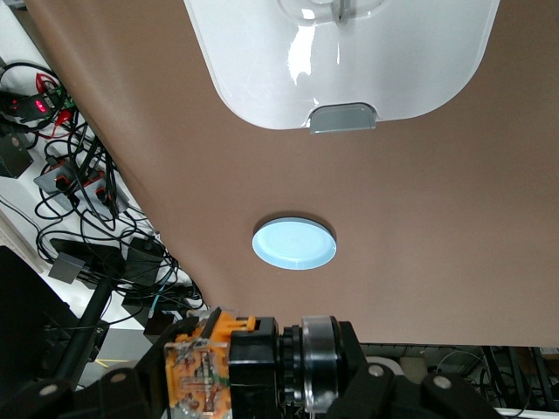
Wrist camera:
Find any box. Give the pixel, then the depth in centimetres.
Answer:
(350, 62), 29.4cm
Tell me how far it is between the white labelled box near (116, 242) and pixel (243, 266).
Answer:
not visible
